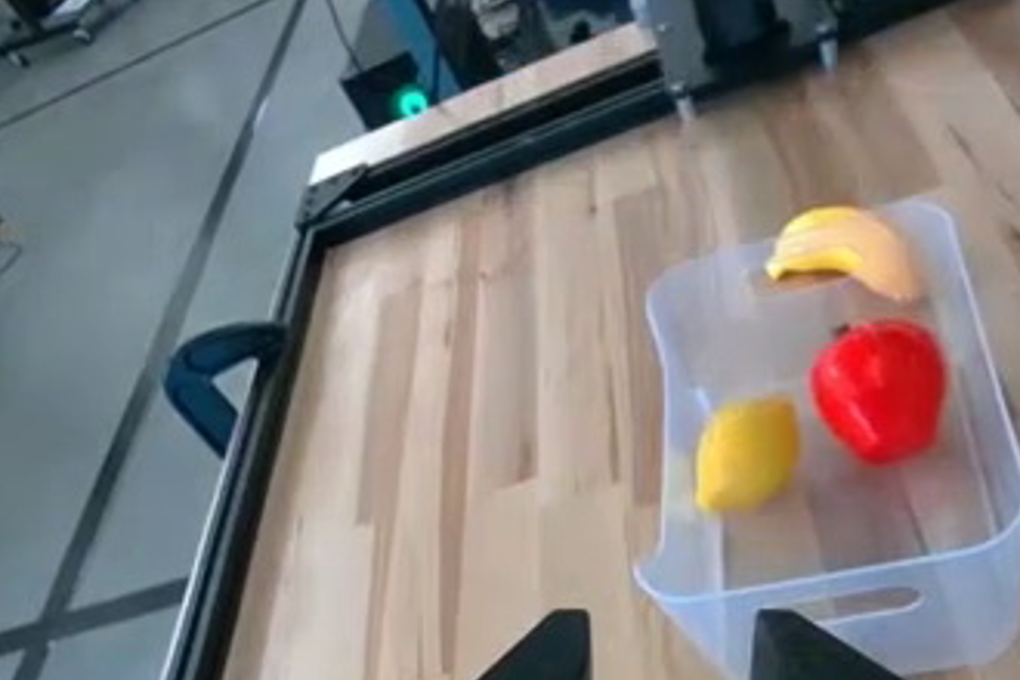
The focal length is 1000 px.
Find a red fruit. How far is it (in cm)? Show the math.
Location: (882, 366)
Endpoints: (861, 324), (905, 456)
Apparent size = √((905 - 861)² + (456 - 324)²) = 139 px
Actual size ≈ 6.3 cm
Depth = focal length × actual size / apparent size = 1000 × 6.3 / 139 = 45.3 cm
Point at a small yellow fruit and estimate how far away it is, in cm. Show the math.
Location: (752, 446)
Endpoints: (748, 403), (748, 508)
Apparent size = 508 - 403 = 105 px
Actual size ≈ 5.0 cm
Depth = focal length × actual size / apparent size = 1000 × 5.0 / 105 = 47.6 cm
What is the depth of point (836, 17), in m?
0.71
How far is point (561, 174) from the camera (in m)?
0.77
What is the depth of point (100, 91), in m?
5.15
